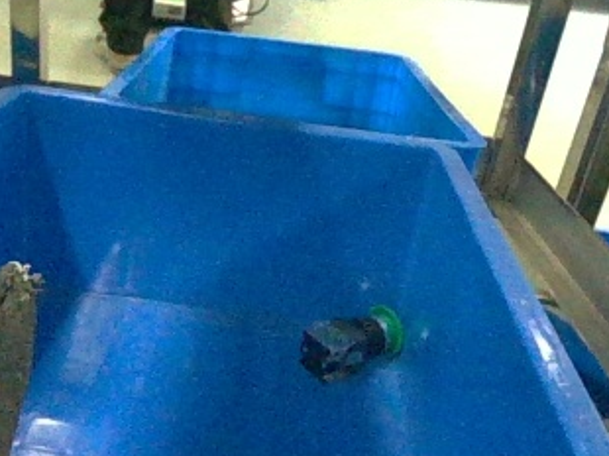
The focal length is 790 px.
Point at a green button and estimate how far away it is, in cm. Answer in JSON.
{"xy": [352, 342], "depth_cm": 58.2}
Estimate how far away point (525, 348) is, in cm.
35.5
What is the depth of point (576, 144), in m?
1.042
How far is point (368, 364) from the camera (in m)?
0.605
